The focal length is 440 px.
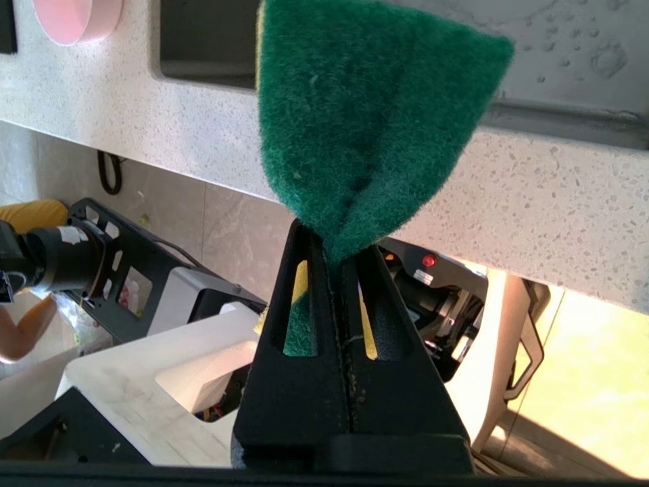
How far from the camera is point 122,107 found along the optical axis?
50.9cm

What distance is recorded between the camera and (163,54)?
0.479 metres

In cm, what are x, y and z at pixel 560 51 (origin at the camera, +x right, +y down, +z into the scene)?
(23.4, -19.3, 45.7)

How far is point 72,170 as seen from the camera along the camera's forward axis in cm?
208.8

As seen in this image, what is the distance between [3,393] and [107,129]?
172.4cm

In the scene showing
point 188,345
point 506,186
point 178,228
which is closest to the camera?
point 506,186

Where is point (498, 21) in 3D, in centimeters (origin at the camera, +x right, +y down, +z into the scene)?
(18.2, -23.4, 47.7)

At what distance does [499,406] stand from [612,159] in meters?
0.897

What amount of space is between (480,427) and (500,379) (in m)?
0.128

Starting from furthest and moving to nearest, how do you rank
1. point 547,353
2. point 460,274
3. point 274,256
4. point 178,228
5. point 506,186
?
point 178,228, point 274,256, point 547,353, point 460,274, point 506,186

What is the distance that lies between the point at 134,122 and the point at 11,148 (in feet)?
8.023

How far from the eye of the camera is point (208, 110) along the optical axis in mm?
444

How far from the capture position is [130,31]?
472mm

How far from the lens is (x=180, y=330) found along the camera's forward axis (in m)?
0.395

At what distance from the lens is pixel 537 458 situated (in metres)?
1.247

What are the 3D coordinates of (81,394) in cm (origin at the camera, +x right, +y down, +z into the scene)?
(-15.9, 9.9, 27.4)

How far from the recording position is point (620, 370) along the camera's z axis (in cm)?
111.8

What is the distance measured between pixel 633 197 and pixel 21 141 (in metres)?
2.786

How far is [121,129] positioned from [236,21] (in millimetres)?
202

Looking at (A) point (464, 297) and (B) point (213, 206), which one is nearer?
(A) point (464, 297)

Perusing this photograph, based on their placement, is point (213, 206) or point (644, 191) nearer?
point (644, 191)

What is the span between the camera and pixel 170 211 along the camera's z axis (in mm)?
1797

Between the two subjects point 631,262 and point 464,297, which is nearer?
point 631,262
